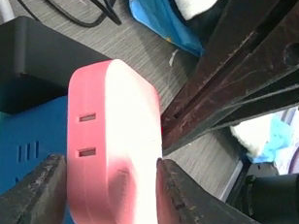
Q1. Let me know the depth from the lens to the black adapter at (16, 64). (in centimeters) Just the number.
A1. 17.2

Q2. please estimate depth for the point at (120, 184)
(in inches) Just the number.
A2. 5.7

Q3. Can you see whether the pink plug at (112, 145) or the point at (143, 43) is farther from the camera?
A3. point at (143, 43)

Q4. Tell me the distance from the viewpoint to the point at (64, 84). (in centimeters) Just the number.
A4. 19.0

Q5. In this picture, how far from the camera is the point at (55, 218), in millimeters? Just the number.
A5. 116

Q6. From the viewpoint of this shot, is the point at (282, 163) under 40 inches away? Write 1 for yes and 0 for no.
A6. 1

